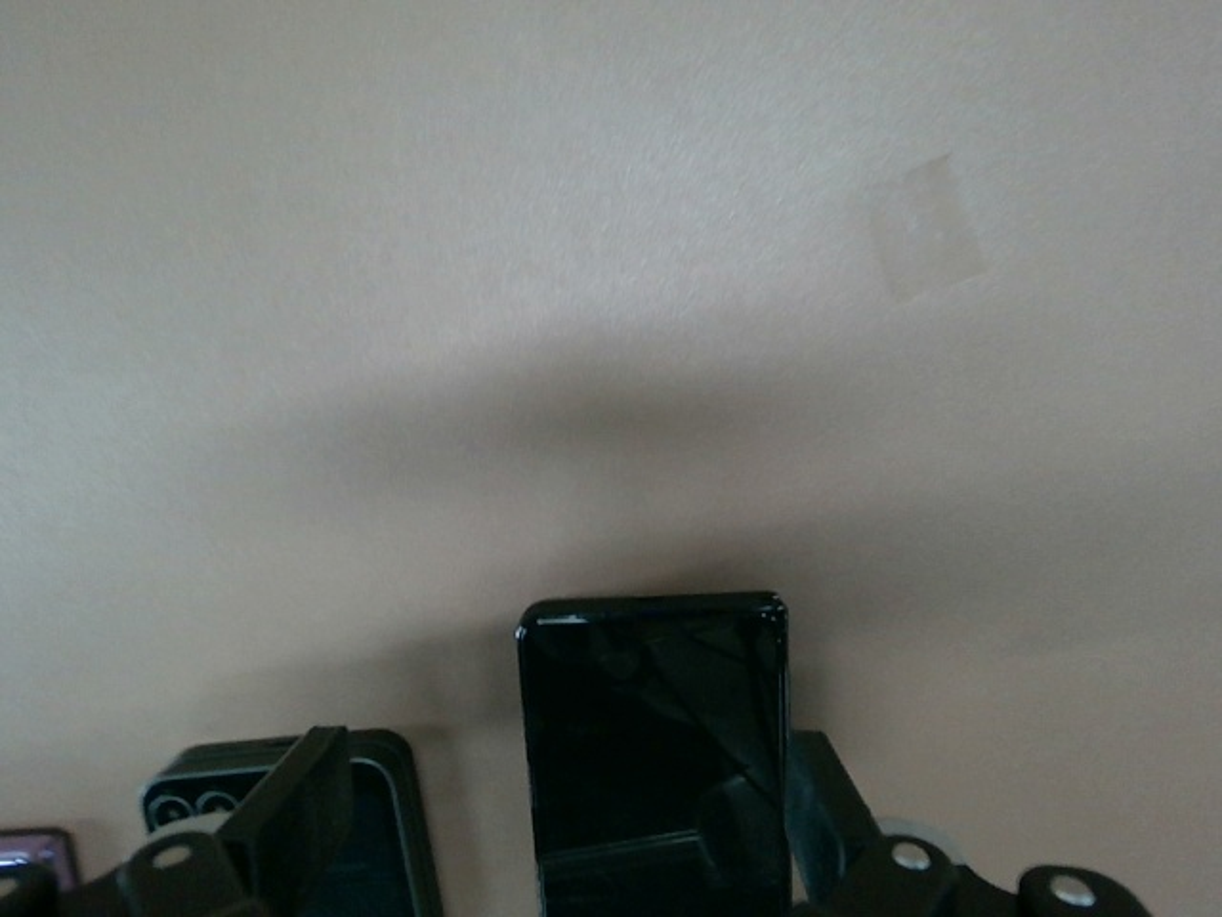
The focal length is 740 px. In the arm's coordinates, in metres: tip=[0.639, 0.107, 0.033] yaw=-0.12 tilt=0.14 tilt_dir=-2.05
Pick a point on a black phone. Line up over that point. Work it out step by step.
Black phone: pixel (653, 753)
Where the gripper would land: (578, 703)
Error right in the picture ≈ 0.019 m
Error up in the picture ≈ -0.013 m
Picture right, in the arm's axes = (cos(yaw), sin(yaw)) = (cos(-0.12), sin(-0.12)) = (0.993, -0.120)
Picture up, in the arm's axes = (-sin(yaw), cos(yaw)) = (0.120, 0.993)
Move = error right × picture right + error up × picture up = 0.019 × (0.993, -0.120) + (-0.013) × (0.120, 0.993) = (0.017, -0.015) m
Goal = tip + move = (0.639, 0.107) + (0.017, -0.015) = (0.656, 0.092) m
Distance to move = √(0.017² + (-0.015)²) = 0.023 m
Lined up before the move (within 0.02 m)? 0.023 ≥ 0.02, so no
